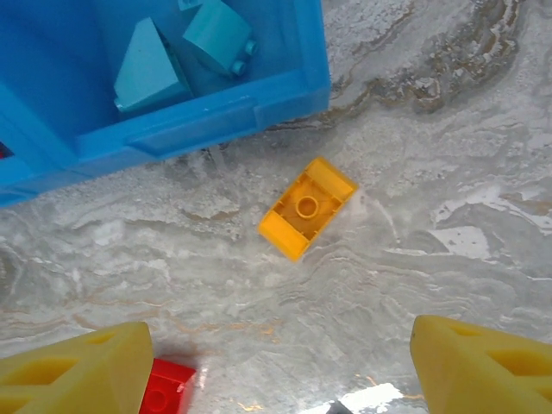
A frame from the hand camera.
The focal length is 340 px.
In an upside-down mirrored copy of this picture, flipped only top to bottom, which half holds the part of the blue bin at (64, 129): left or right?

Left.

Would the blue bin at (64, 129) sit on the left once the photo is rotated through 180 degrees?

No.

Scanning this image right to left, as in Arabic, would you reach the light blue lego at (150, 82) before or after the centre?

After.

If the gripper shifted slightly right, as seen from its camera, would its distance to the light blue lego at (150, 82) become smaller or larger?

Larger.

